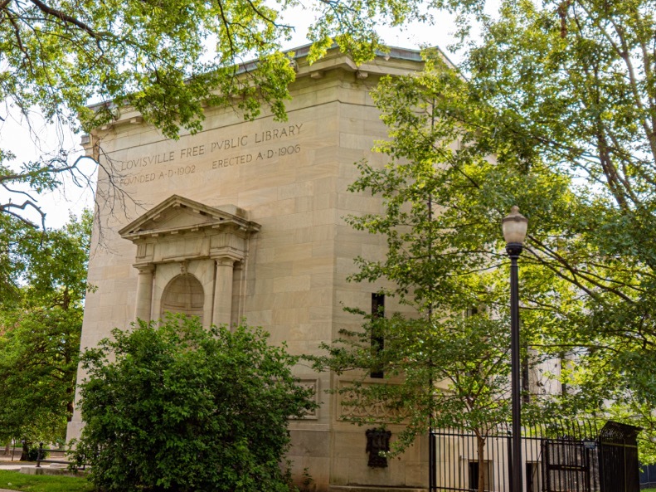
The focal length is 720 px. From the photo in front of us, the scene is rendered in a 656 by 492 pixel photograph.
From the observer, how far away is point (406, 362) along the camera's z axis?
16.9m

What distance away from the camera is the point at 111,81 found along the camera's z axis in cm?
1516

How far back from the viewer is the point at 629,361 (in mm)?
12667

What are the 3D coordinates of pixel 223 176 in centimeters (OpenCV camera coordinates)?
(-330, -220, 2256)

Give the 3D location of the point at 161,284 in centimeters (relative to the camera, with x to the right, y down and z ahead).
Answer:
(-520, 121, 2212)

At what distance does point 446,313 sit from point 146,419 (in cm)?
861

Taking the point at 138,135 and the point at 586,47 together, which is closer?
the point at 586,47

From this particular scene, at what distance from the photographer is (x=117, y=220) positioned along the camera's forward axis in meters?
23.4

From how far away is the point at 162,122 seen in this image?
16702 millimetres

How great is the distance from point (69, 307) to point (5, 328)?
18.0 ft

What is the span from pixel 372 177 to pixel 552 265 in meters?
4.67

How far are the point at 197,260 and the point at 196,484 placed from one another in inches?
313

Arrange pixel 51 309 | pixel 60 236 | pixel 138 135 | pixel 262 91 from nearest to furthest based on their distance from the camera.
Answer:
pixel 60 236 < pixel 262 91 < pixel 138 135 < pixel 51 309

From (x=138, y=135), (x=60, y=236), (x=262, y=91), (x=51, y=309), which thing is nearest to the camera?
(x=60, y=236)

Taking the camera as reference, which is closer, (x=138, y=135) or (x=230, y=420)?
(x=230, y=420)

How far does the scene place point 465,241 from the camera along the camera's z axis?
16.2m

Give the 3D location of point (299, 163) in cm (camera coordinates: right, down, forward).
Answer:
(-83, -239, 2096)

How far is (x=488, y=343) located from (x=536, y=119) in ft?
15.7

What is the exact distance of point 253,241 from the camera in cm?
2120

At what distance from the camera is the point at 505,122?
15189mm

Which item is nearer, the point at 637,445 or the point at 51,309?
the point at 637,445

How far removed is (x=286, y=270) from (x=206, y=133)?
19.7 feet

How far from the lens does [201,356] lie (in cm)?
1556
